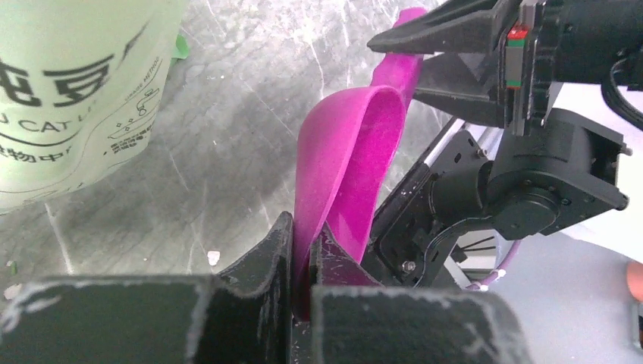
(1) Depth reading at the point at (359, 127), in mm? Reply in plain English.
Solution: Somewhere near 128 mm.
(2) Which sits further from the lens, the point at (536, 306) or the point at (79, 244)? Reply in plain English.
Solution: It's the point at (536, 306).
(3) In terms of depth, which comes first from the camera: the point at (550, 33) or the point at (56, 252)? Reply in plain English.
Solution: The point at (550, 33), by the look of it.
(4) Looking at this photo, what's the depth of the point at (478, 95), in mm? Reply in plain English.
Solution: The point at (478, 95) sits about 194 mm away.
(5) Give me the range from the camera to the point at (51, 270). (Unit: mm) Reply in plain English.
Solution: 185 mm from the camera.
